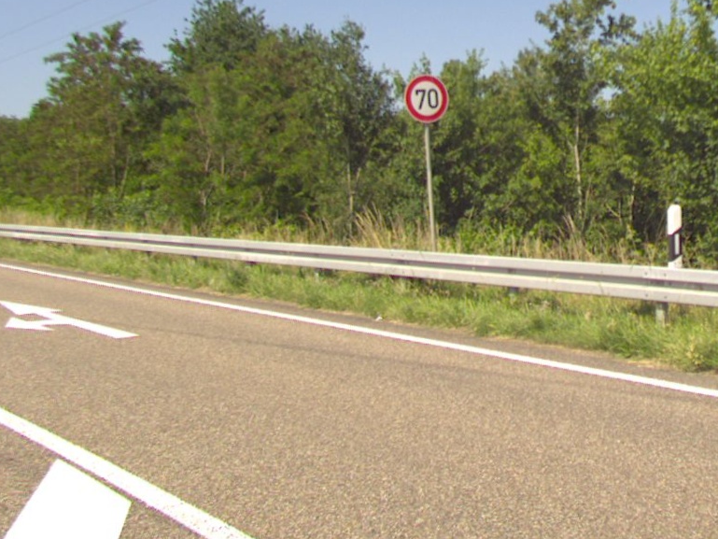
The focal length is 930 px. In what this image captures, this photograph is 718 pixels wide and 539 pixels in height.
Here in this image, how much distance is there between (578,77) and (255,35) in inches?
1206

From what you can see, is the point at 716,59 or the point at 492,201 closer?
the point at 716,59

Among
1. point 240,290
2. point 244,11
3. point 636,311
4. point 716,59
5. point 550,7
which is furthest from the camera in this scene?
point 244,11

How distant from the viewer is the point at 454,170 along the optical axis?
22.8 meters

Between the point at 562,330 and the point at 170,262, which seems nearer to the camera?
the point at 562,330

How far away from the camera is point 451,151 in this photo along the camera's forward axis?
24.1m

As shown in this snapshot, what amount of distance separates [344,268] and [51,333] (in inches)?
137

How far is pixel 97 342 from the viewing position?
10.3 meters

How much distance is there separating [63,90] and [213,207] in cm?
1951

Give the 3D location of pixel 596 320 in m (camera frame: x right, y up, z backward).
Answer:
(2.25, -0.49, -8.71)

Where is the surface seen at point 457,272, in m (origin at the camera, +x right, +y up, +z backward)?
(1.13, -0.04, -10.58)

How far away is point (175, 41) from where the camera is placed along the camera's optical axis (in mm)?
46887

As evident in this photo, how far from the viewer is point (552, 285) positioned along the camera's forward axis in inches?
364

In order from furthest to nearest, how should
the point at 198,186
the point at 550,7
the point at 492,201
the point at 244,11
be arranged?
the point at 244,11
the point at 198,186
the point at 492,201
the point at 550,7

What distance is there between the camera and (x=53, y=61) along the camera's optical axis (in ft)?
138

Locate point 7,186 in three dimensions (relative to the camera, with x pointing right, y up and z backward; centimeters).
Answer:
(-1930, 465, -5643)

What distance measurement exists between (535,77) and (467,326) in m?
8.70

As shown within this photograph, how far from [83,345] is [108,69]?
34.4 meters

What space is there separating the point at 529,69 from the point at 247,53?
28612 millimetres

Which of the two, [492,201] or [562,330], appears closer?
[562,330]

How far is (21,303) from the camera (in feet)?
47.4

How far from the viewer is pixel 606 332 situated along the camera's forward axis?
825cm

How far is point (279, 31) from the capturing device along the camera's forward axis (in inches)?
1914
